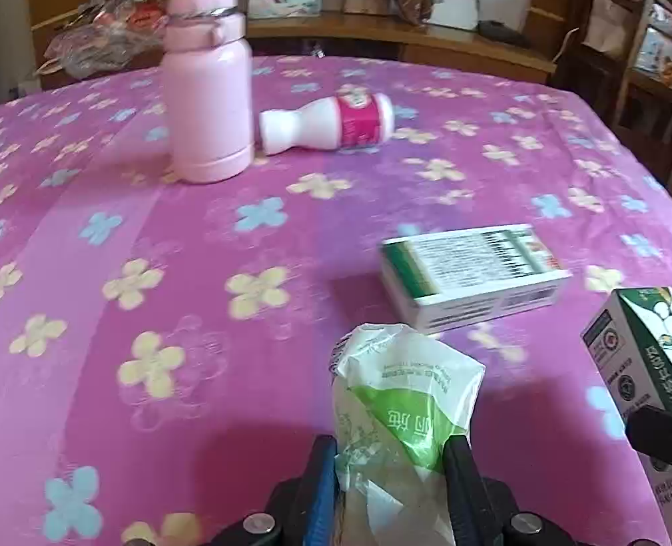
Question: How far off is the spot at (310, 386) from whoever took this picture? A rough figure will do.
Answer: 185 millimetres.

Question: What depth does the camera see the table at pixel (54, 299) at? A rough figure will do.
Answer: 222 millimetres.

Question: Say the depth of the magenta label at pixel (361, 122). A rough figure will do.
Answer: 328 millimetres.

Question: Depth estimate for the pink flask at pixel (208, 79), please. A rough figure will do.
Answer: 255 millimetres.

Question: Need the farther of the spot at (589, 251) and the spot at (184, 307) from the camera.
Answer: The spot at (589, 251).

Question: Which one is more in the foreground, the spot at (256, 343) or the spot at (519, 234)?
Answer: The spot at (256, 343).

